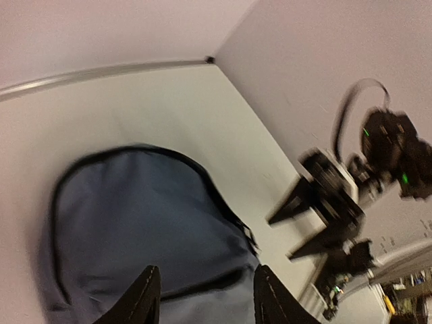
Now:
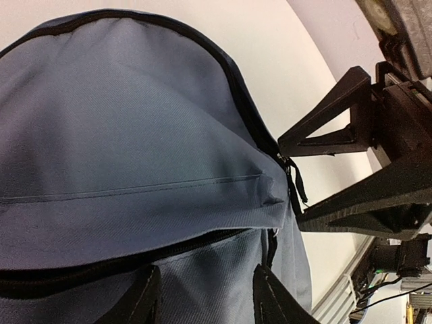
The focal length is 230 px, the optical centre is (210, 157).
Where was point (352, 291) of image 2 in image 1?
[318, 295]
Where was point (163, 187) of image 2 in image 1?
[186, 253]
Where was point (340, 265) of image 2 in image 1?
[304, 278]
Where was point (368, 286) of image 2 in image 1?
[332, 287]
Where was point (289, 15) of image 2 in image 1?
[233, 95]
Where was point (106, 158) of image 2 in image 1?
[155, 244]
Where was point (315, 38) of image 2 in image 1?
[256, 108]
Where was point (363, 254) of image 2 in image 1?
[322, 266]
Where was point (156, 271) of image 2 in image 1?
on the gripper
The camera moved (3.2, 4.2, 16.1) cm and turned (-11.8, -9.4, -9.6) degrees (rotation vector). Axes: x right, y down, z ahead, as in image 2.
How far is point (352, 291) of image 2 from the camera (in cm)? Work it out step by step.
Match in image 1: (318, 295)
Lens distortion: too large to triangulate
Depth by eye ≈ 34.3 cm
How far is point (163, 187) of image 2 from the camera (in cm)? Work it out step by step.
Match in image 1: (186, 253)
Lens distortion: too large to triangulate
Depth by eye ≈ 14.6 cm
